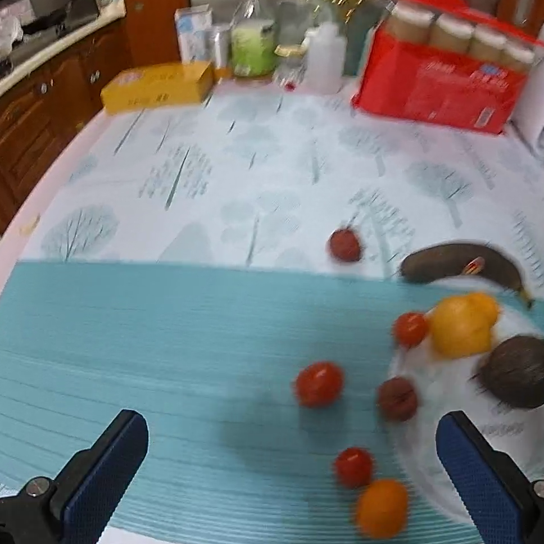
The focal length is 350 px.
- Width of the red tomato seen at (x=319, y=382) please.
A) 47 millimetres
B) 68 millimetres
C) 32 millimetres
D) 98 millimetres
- C) 32 millimetres
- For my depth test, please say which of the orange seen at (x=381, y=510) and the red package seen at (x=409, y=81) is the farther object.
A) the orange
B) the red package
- B) the red package
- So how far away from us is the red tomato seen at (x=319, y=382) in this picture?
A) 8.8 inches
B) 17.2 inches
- A) 8.8 inches
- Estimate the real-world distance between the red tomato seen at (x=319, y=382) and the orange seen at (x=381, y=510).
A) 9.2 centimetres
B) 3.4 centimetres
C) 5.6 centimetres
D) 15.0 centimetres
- A) 9.2 centimetres
